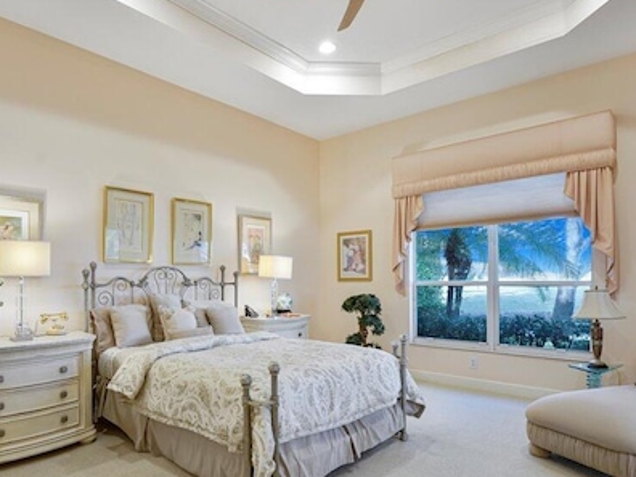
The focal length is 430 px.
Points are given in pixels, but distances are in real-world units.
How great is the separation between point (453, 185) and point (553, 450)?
3238 millimetres

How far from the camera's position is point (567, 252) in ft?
17.4

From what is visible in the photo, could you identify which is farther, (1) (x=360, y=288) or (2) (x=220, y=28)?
(1) (x=360, y=288)

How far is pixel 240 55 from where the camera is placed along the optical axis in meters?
4.47

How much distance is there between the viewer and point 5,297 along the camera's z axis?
10.7ft

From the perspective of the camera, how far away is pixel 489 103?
570 centimetres

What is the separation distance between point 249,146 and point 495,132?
3.02 m

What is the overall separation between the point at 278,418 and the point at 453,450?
1.80m

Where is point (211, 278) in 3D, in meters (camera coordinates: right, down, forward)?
(-1.34, 0.50, 5.14)

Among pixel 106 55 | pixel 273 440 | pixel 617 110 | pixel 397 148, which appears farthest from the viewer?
pixel 397 148

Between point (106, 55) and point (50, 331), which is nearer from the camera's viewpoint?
point (50, 331)

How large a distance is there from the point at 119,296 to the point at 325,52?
3.45 m

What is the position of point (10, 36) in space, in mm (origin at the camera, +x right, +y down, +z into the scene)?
(-2682, -1755, 3532)

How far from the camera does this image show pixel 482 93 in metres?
5.71

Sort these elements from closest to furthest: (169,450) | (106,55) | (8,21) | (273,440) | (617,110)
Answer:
1. (273,440)
2. (169,450)
3. (8,21)
4. (106,55)
5. (617,110)

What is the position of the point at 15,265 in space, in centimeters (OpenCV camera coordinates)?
(-237, 21, 305)

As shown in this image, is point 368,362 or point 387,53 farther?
point 387,53

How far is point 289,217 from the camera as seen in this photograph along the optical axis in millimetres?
6430

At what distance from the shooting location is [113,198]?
4133 mm

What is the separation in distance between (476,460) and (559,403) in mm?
742

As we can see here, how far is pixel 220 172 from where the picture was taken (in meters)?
5.40

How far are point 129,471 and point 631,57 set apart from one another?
5992 mm

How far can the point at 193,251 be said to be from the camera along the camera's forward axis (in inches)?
194
